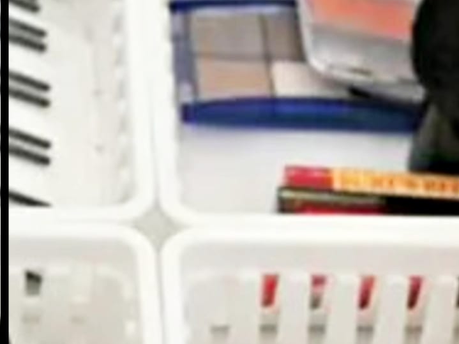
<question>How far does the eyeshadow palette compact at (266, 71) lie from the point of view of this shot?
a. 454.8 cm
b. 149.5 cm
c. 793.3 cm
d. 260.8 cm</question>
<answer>b</answer>
